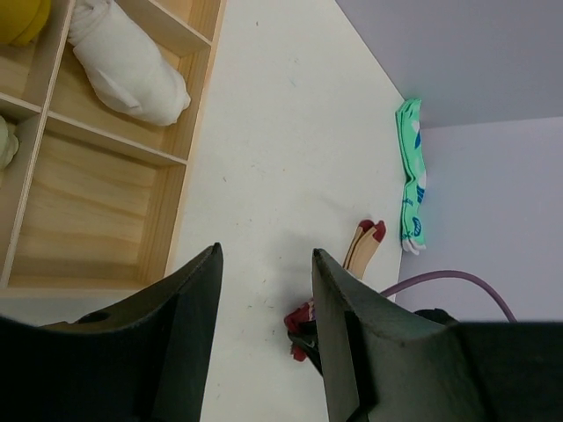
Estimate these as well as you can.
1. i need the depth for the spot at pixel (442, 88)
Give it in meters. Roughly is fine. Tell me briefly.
The range from the camera to the spot at pixel (442, 88) is 0.73 meters.
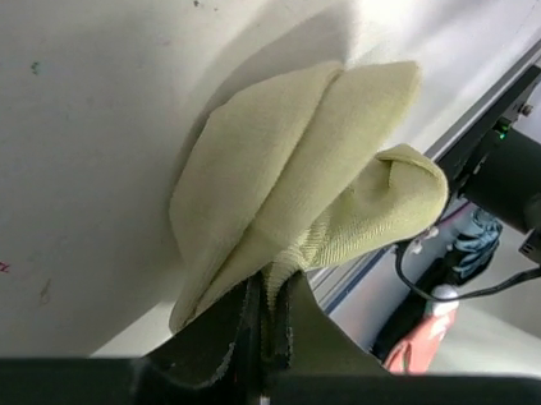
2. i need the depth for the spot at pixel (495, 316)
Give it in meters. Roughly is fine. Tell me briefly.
The range from the camera to the spot at pixel (495, 316) is 1.02 meters.
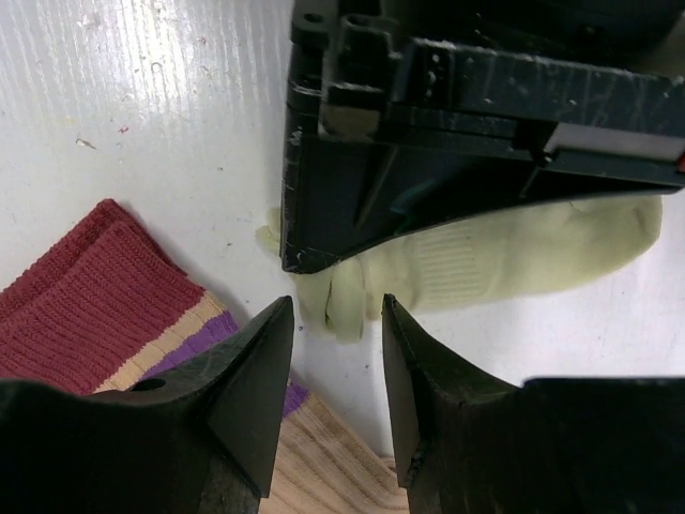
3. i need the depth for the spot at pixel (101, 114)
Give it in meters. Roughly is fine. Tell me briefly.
The range from the camera to the spot at pixel (101, 114) is 0.15 meters.
